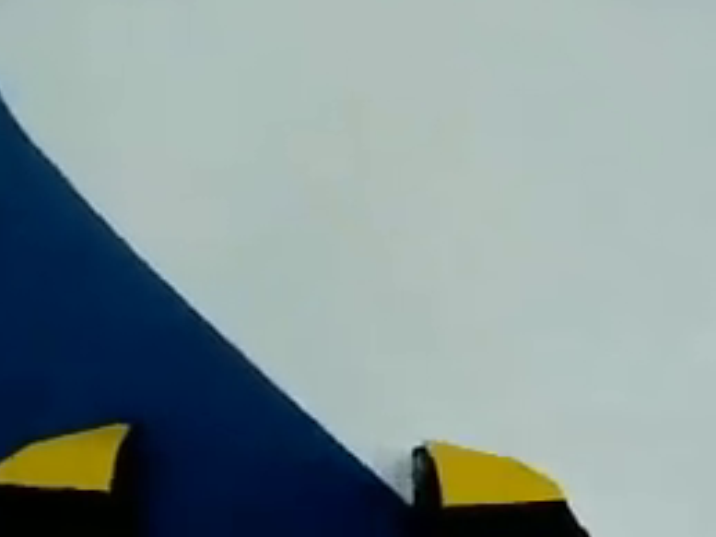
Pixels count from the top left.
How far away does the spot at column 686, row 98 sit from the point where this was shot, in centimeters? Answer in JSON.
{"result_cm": 25.2}
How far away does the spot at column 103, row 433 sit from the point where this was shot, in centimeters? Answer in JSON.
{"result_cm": 10.4}
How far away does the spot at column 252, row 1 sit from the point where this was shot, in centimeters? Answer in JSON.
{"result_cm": 23.5}
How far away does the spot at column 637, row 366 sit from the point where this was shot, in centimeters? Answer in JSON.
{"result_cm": 15.9}
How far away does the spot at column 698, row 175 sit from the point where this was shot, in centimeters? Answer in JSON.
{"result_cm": 21.6}
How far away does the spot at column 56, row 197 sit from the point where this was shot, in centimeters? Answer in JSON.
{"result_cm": 15.5}
